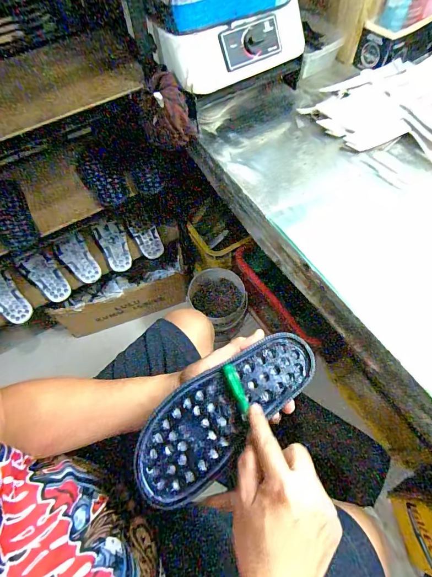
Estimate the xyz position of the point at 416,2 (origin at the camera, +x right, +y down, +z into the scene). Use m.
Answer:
(0.390, -0.556, 0.620)

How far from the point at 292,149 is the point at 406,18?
1.188 ft

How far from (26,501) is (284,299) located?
2.499ft

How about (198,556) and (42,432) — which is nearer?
(42,432)

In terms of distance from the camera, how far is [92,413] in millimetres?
408

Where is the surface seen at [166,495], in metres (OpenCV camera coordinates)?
(-0.053, 0.224, 0.344)

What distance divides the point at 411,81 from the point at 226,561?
874 millimetres

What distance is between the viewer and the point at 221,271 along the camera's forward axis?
100.5 cm

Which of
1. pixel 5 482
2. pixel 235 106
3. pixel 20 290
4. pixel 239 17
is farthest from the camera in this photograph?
pixel 20 290

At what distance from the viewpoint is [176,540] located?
43.1 centimetres

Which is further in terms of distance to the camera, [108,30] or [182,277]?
[182,277]

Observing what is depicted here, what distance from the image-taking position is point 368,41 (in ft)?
2.187

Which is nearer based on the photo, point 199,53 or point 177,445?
point 177,445

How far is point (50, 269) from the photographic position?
95.0cm

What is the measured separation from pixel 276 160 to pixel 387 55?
1.109 feet

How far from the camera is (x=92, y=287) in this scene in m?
1.165

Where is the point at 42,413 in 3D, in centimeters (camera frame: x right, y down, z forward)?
(-21.2, 15.3, 39.0)

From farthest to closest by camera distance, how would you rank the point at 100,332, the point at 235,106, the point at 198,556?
1. the point at 100,332
2. the point at 235,106
3. the point at 198,556

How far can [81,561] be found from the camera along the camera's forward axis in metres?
0.295

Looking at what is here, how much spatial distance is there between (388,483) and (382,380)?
63.8 centimetres

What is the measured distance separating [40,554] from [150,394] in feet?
0.611

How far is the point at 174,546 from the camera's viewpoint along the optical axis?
1.404 feet

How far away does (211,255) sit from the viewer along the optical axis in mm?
1003
